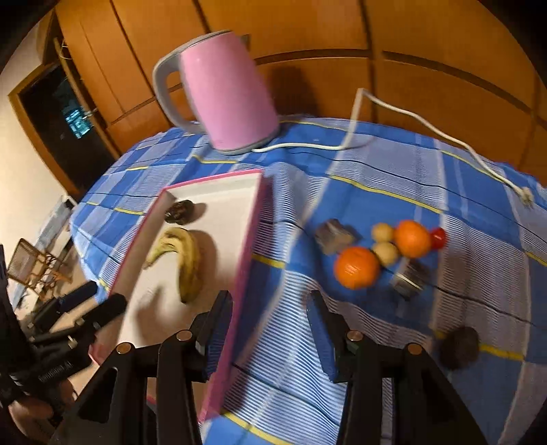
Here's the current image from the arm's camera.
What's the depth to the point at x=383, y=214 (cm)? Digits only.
22.5
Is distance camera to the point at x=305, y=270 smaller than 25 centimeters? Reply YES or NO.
YES
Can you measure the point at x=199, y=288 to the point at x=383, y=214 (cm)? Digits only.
22.8
